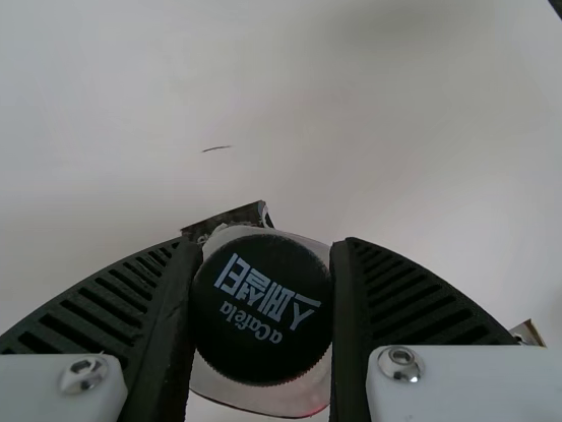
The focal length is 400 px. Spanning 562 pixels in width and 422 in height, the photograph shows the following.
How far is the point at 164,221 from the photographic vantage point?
32.3cm

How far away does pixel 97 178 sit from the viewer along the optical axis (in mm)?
327

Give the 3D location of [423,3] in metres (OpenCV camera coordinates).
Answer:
(0.151, -0.221, 0.415)

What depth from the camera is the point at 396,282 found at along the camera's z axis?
0.323ft

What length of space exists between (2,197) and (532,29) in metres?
0.54

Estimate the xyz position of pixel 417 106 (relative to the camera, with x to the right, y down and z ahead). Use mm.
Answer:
(131, -101, 378)

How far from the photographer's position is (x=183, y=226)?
0.32 m

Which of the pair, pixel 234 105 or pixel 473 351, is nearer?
pixel 473 351

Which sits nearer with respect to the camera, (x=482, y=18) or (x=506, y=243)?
(x=506, y=243)

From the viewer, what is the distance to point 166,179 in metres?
0.33

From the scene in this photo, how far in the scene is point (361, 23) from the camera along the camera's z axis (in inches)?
15.68

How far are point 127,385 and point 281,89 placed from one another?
330 mm

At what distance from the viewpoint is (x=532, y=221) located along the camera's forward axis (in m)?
0.35

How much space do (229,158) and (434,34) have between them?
0.25 metres

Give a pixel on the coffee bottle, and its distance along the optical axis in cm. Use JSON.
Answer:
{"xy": [261, 311], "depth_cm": 10.2}

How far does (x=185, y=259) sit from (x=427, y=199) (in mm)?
287

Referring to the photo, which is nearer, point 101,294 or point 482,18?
point 101,294

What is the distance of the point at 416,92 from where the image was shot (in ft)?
1.25
